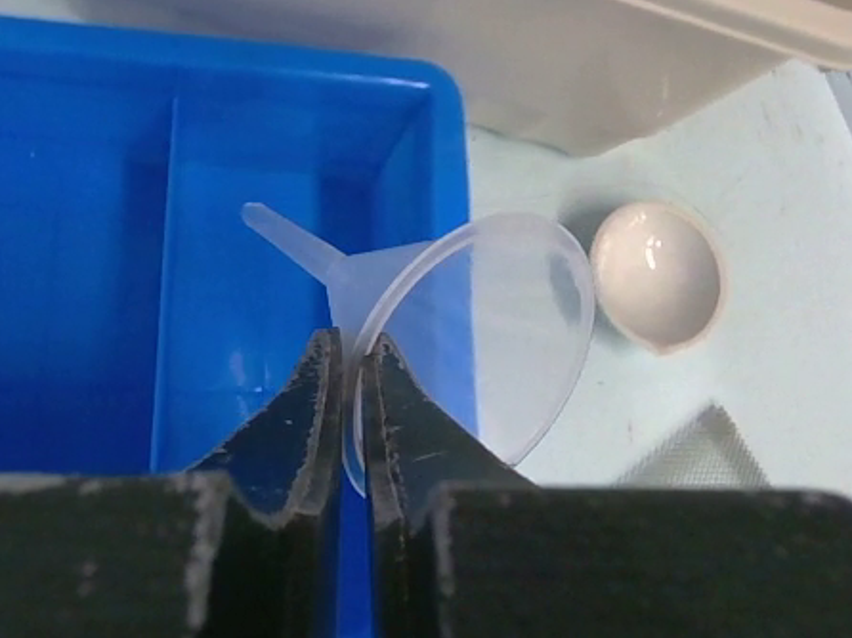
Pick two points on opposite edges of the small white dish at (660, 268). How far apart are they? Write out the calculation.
Physical size ≈ 6.5 cm
Edge pixels: (644, 203), (675, 351)
Size in pixels = √((675 - 644)² + (351 - 203)²) = 151 px
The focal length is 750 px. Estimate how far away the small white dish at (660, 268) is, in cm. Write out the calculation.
Depth = focal length × physical size / size in pixels = 750 × 6.5 / 151 = 32.3 cm
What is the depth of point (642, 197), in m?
0.348
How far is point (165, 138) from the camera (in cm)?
26.6
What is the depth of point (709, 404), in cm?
32.8
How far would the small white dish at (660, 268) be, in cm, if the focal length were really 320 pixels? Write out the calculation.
Depth = focal length × physical size / size in pixels = 320 × 6.5 / 151 = 13.8 cm
